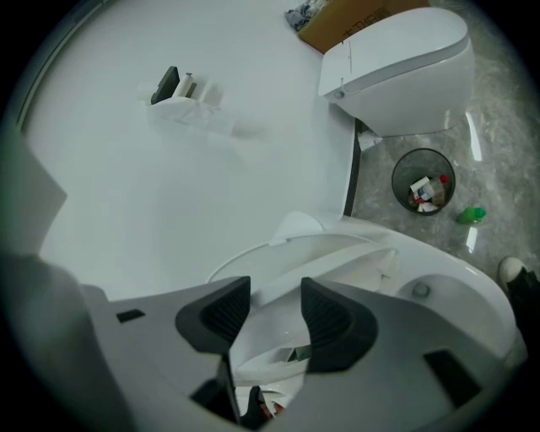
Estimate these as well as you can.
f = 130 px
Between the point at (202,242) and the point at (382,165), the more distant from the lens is the point at (382,165).
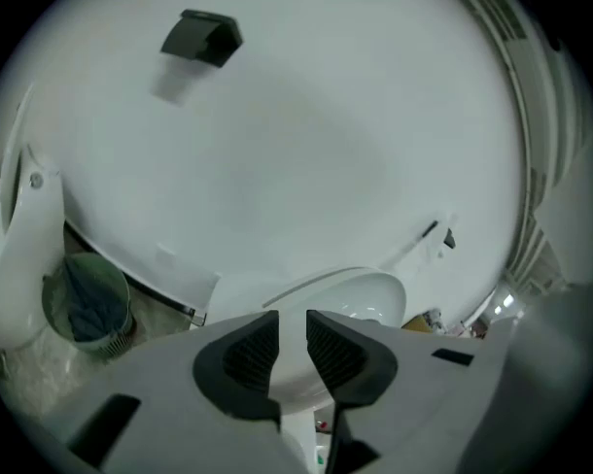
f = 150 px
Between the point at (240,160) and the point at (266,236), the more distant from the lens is the point at (266,236).
